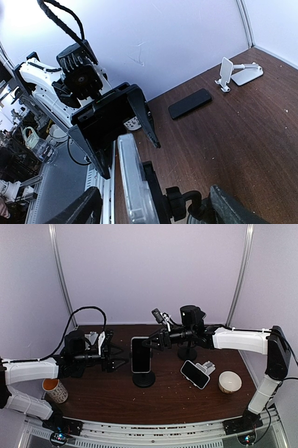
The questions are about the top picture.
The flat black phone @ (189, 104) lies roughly 44.2 centimetres from the fingertips.
